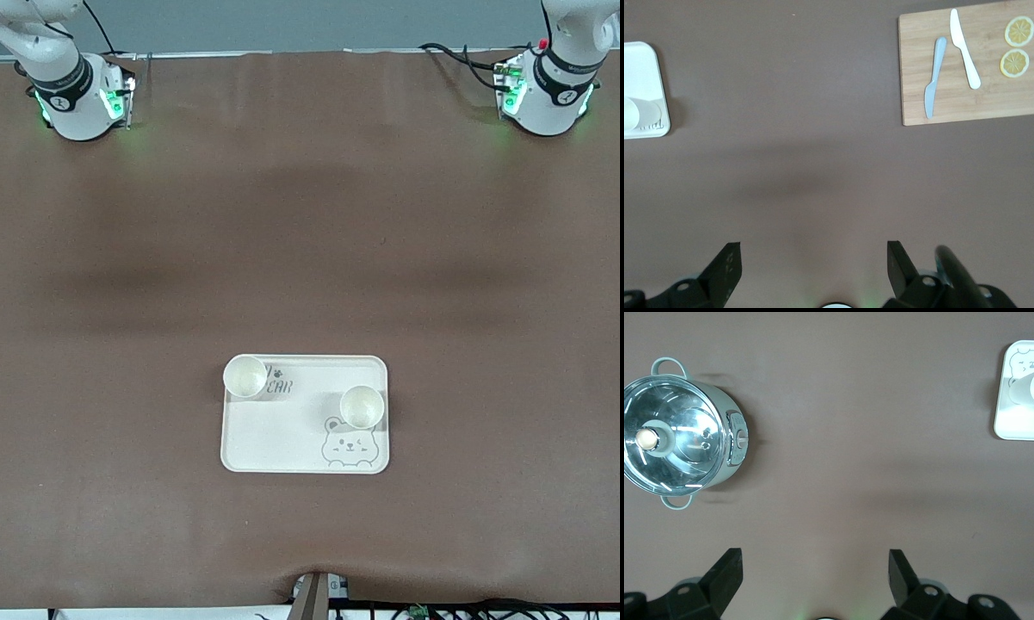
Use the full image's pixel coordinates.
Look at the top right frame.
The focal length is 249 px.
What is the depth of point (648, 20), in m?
0.57
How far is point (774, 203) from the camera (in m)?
0.64
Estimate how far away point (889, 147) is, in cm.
60.0
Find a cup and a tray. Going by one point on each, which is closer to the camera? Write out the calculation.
Cup: pixel (637, 114), depth ≈ 52.7 cm
Tray: pixel (650, 71), depth ≈ 58.5 cm
Comparison: 52.7 < 58.5
Answer: cup
